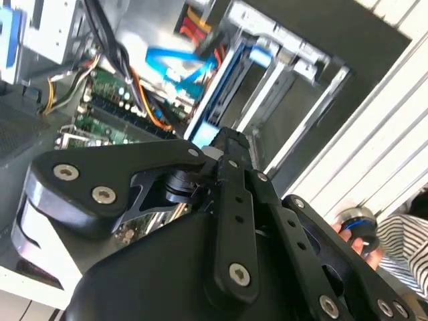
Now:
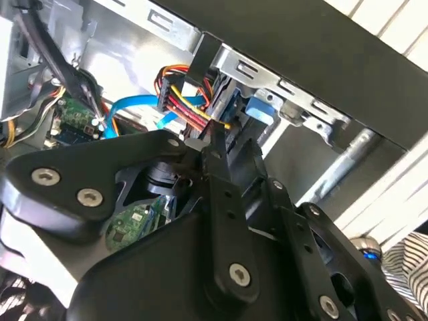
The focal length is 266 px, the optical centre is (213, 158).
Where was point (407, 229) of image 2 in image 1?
[402, 199]
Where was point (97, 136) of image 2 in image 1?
[122, 103]
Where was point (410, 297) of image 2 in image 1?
[412, 284]
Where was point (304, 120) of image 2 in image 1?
[295, 63]
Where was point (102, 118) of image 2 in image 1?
[131, 80]
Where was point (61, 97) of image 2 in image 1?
[94, 67]
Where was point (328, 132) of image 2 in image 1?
[314, 73]
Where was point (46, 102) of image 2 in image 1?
[81, 73]
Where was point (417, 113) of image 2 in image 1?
[380, 52]
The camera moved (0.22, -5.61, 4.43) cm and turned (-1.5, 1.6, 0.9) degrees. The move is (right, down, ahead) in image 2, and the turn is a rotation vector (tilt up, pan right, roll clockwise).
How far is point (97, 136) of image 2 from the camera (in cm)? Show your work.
In image 1: (122, 103)
Lens distortion: small
With the camera's turn undone = (122, 103) rotated by (1.5, -1.6, -0.9) degrees = (112, 97)
Shift in y = 97 - 136 = -39 px
Pixels from centre = 97 - 158 = -61 px
Depth = (focal length * move down - pixels from centre * move ahead) / shift = (266 * (-5.61) - (-61) * 4.43) / (-39) = (-1492.26 - (-270.23)) / (-39) = -1222.03 / (-39) = 31.3 cm
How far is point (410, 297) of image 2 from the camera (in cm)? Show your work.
In image 1: (412, 284)
Lens distortion: small
With the camera's turn undone = (412, 284) rotated by (1.5, -1.6, -0.9) degrees = (400, 270)
Shift in y = 270 - 297 = -27 px
Pixels from centre = 270 - 158 = 112 px
Depth = (focal length * move down - pixels from centre * move ahead) / shift = (266 * (-5.61) - 112 * 4.43) / (-27) = (-1492.26 - 496.16) / (-27) = -1988.42 / (-27) = 73.6 cm
